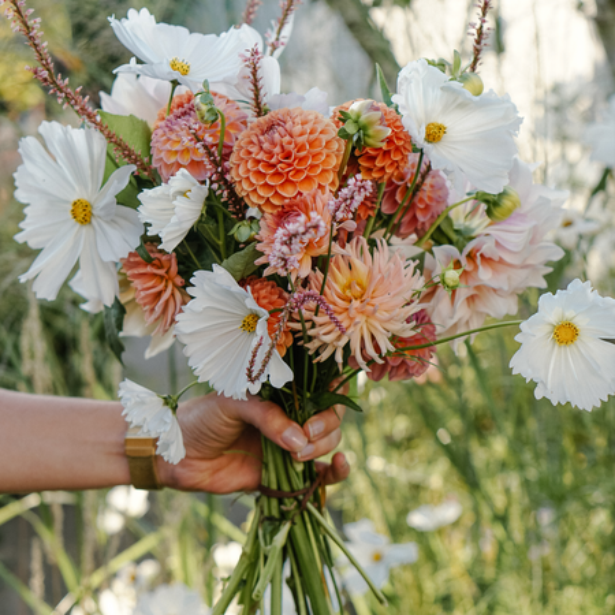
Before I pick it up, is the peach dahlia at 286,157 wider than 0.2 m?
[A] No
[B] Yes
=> [A] No
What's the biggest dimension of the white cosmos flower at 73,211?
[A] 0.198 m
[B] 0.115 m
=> [B] 0.115 m
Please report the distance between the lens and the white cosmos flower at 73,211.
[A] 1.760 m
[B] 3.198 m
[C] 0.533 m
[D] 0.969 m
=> [C] 0.533 m
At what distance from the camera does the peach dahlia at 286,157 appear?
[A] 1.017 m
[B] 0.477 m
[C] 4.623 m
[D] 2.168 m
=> [B] 0.477 m
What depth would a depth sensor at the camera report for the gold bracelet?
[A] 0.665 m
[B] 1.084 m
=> [A] 0.665 m
